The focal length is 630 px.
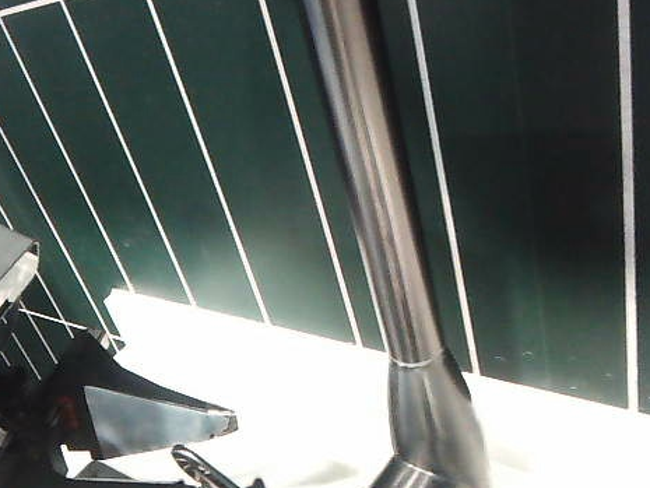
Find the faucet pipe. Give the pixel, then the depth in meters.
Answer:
(368, 192), 0.219 meters

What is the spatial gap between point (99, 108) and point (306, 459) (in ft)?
0.888

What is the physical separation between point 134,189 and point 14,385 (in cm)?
20.1

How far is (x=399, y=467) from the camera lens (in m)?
0.279

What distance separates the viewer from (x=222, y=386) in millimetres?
488

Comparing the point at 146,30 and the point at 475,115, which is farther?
the point at 146,30

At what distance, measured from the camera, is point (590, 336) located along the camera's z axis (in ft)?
1.003

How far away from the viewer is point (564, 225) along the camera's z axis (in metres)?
0.283

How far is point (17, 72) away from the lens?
45.5 cm

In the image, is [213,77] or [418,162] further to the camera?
[213,77]

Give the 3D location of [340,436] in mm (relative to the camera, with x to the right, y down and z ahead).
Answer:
(10, 127, 417)

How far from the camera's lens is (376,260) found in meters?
0.233

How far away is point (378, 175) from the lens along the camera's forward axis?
215mm

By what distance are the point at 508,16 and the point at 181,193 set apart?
0.249 meters

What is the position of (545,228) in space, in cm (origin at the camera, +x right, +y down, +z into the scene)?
(9.7, -0.7, 28.8)

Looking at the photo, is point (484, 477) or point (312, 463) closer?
point (484, 477)

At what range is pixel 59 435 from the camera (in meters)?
0.287

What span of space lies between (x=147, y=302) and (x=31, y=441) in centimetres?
25.7
